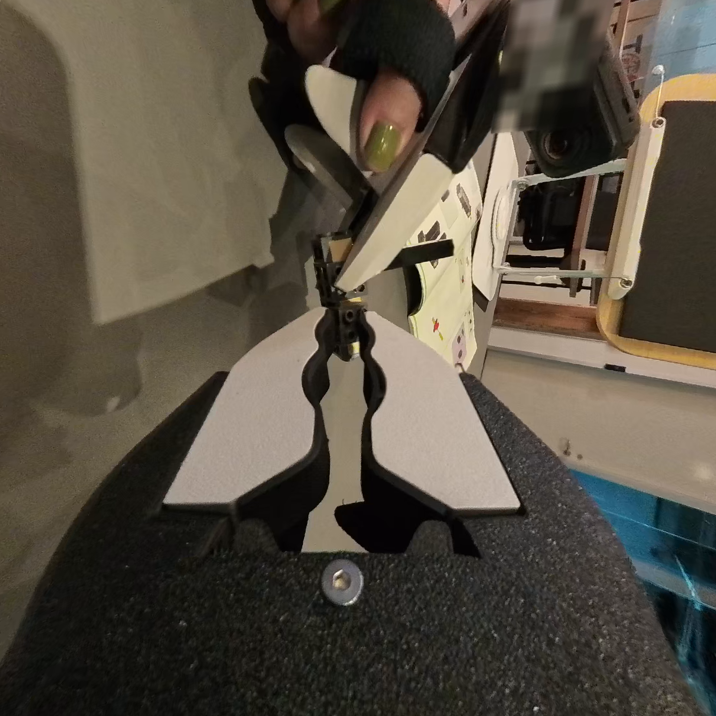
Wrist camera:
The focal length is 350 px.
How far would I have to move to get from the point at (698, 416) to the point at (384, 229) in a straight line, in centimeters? 403.2
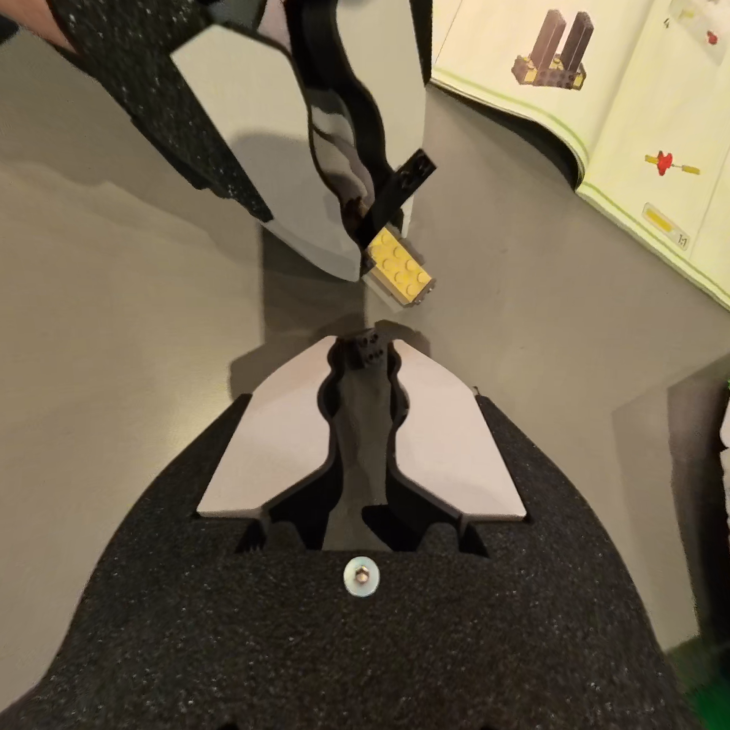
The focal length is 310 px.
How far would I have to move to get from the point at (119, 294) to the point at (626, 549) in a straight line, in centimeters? 33.2
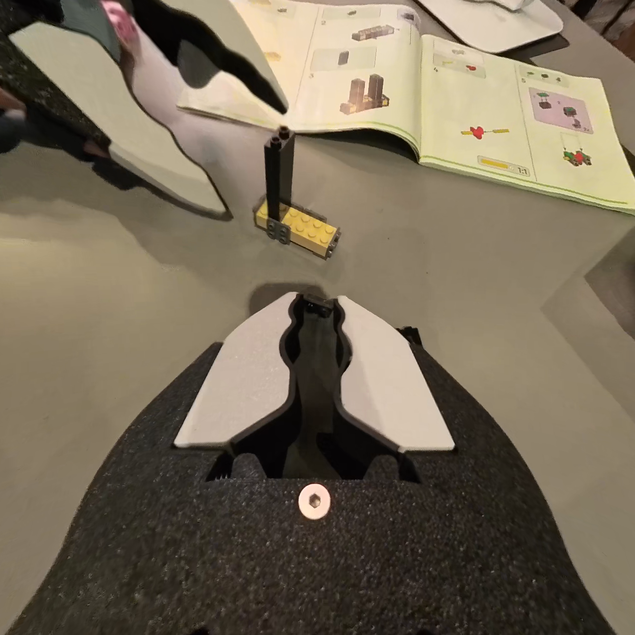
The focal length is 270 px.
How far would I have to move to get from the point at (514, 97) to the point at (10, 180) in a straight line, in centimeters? 40.9
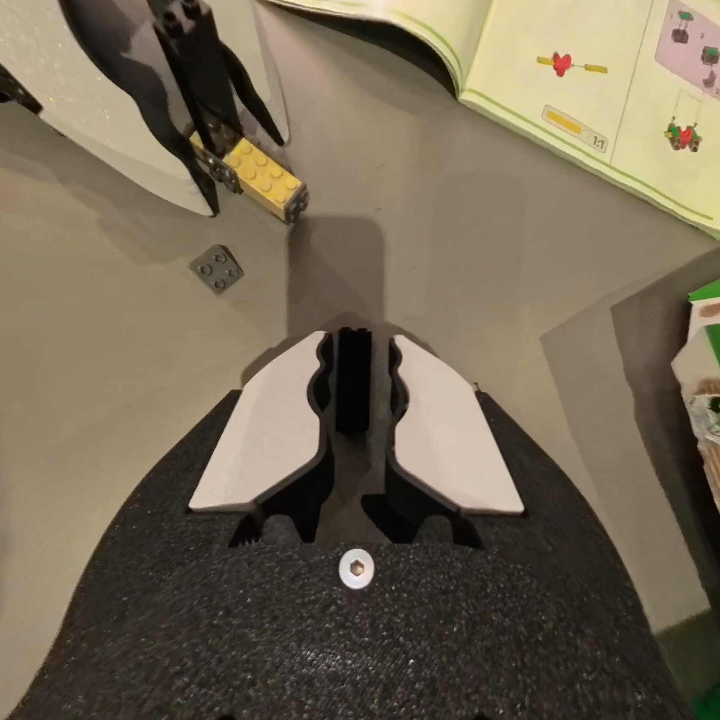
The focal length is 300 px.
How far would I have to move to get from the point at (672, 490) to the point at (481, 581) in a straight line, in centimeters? 22.7
